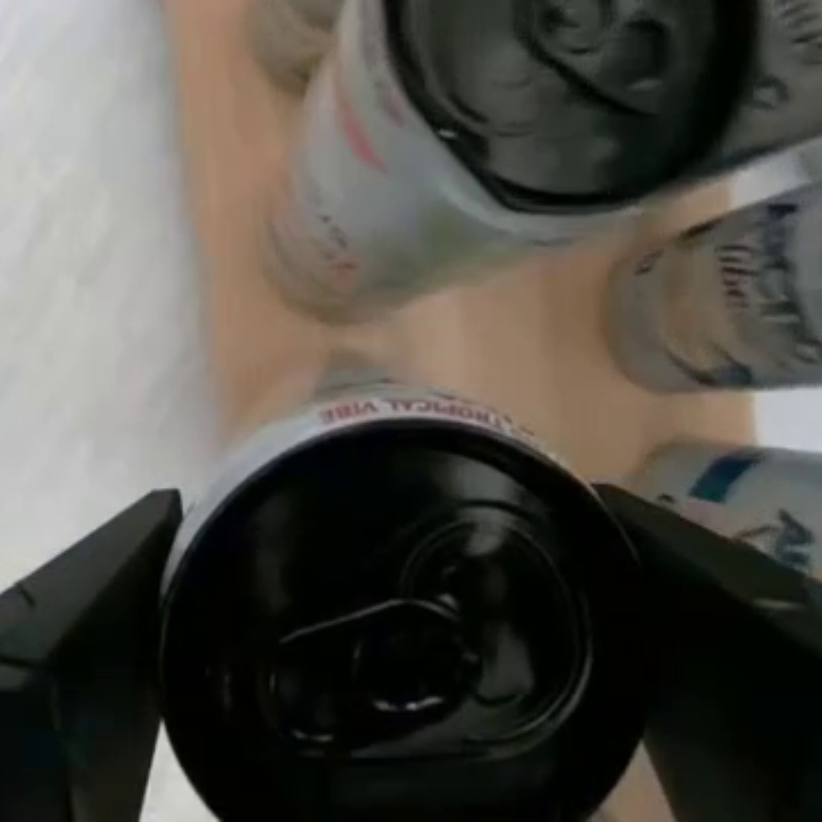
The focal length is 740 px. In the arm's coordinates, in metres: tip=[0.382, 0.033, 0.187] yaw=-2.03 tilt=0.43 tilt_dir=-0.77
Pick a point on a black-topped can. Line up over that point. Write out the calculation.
Black-topped can: at (409, 629)
Where the gripper would land: (383, 534)
Offset right in the image ~ -0.003 m
Offset up in the image ~ -0.007 m
Image right, in the arm's axes = (cos(yaw), sin(yaw)) = (cos(-2.03), sin(-2.03)) = (-0.443, -0.896)
Image up, in the arm's axes = (-sin(yaw), cos(yaw)) = (0.896, -0.443)
Move = offset right * image right + offset up * image up = -0.003 * (-0.443, -0.896) + (-0.007) * (0.896, -0.443) = (-0.005, 0.006) m
Target = tip + move = (0.382, 0.033) + (-0.005, 0.006) = (0.377, 0.039) m
Length of the move = sqrt((-0.005)**2 + 0.006**2) = 0.008 m
Lined up already (within 0.02 m)? 0.008 < 0.02, so yes
